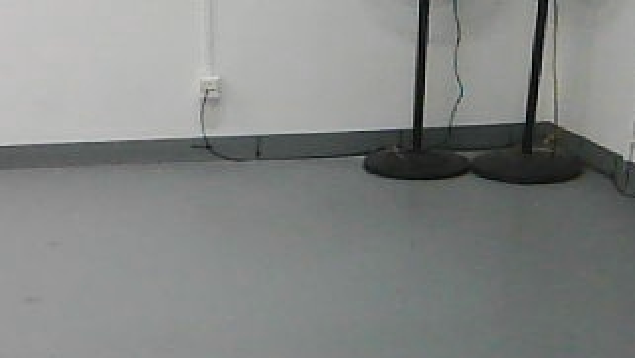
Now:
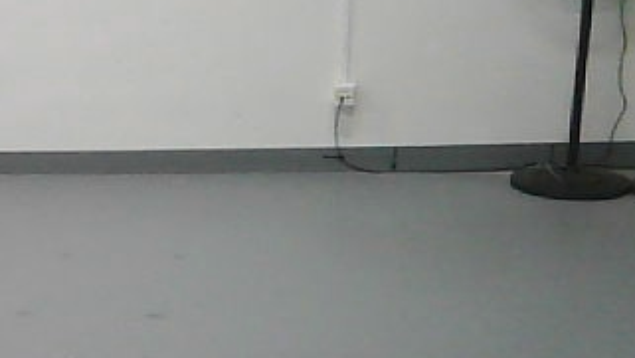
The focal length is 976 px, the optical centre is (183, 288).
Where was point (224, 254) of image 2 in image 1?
[98, 240]
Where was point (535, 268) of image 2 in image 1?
[383, 241]
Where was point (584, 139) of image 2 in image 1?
[427, 124]
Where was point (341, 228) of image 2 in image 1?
[208, 212]
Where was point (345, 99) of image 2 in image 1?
[209, 92]
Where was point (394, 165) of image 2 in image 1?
[258, 153]
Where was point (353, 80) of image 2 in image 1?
[216, 73]
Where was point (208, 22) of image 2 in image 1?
[75, 20]
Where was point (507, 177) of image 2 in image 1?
[361, 161]
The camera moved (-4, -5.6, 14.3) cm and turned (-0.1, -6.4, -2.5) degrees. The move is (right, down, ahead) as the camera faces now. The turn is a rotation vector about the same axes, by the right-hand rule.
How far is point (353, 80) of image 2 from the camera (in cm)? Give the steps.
Match in image 1: (216, 73)
Lens distortion: small
With the camera's turn undone = (216, 73) rotated by (0.1, 6.4, 2.5) degrees = (336, 73)
Disparity in x = 336 - 353 = -17 px
Pixels from centre = 336 - 183 = 153 px
Depth = (focal length × move right - pixels from centre × move ahead) / disparity = (976 × (-4) - 153 × 14.3) / (-17) = (-3904 - 2187.9) / (-17) = -6091.9 / (-17) = 358.3 cm
